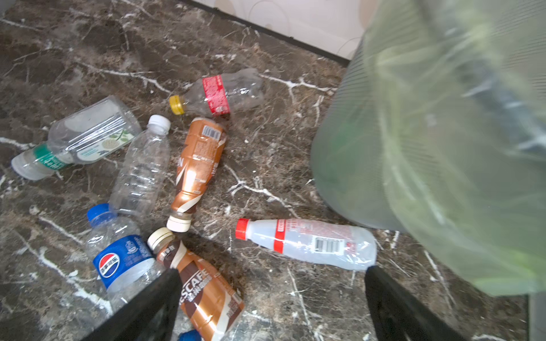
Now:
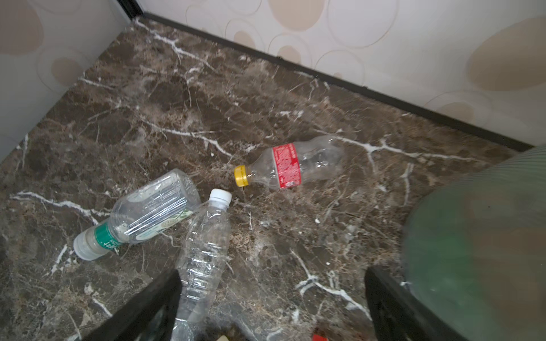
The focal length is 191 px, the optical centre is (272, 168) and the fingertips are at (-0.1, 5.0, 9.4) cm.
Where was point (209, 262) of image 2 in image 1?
[152, 178]
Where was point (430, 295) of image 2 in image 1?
[325, 182]
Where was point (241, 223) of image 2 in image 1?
[181, 147]
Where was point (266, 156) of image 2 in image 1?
[197, 85]
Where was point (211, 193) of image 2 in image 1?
[150, 119]
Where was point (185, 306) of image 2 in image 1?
[128, 208]
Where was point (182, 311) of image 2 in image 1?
[128, 212]
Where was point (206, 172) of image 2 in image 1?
[147, 107]
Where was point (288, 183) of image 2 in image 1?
[218, 109]
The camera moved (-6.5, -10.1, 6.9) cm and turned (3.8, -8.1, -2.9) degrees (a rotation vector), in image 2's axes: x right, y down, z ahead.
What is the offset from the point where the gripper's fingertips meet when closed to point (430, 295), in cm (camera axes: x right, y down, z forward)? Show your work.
In image 1: (325, 182)
Lens distortion: small
Corrected for the turn = (325, 182) rotated by (-3.8, 8.1, 2.9) degrees = (355, 199)
Parallax in y = 199 - 295 = -96 px
Pixels from centre = 199 - 168 = 31 px
Depth = (focal length × move down - pixels from centre × move ahead) / parallax = (191 × (-10.1) - 31 × 6.9) / (-96) = (-1929.1 - 213.9) / (-96) = -2143 / (-96) = 22.3 cm
Right of the camera ≈ 18.5 cm
Down from the camera ≈ 13.9 cm
Offset = (right, down, depth) - fingertips = (18.5, 13.9, 22.3) - (-0.1, 5.0, 9.4) = (18.6, 8.9, 12.9) cm
Is that point where the fingertips would close? no
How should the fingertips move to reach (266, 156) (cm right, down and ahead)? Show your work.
In image 1: (197, 85)
Lens distortion: small, but non-square pixels can throw off triangulation
Depth by eye ≈ 27.8 cm
Right of the camera = (x - centre x) × depth / focal length = (266 - 272) × 27.8 / 191 = -0.9 cm
Down from the camera = (y - centre y) × depth / focal length = (156 - 168) × 27.8 / 191 = -1.7 cm
Offset = (right, down, depth) - fingertips = (-0.9, -1.7, 27.8) - (-0.1, 5.0, 9.4) = (-0.8, -6.7, 18.4) cm
Is that point where the fingertips would close? no
